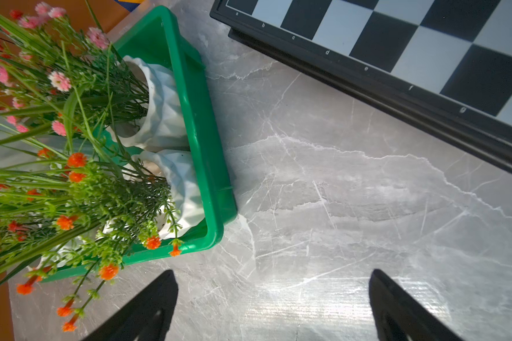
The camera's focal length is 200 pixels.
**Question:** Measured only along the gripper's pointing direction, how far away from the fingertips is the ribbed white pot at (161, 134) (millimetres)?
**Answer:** 134 mm from the fingertips.

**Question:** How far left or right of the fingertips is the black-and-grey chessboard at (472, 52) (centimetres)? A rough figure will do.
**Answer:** Looks like 14 cm right.

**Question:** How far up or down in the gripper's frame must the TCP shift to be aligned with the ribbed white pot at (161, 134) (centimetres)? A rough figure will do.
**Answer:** The gripper should go 3 cm up.

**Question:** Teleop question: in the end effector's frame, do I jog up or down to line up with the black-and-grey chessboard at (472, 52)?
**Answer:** Move the gripper up.

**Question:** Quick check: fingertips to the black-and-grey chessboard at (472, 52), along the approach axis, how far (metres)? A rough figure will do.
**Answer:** Roughly 0.09 m ahead of the tips.

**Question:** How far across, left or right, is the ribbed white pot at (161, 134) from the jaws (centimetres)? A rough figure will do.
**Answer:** 12 cm left or so.

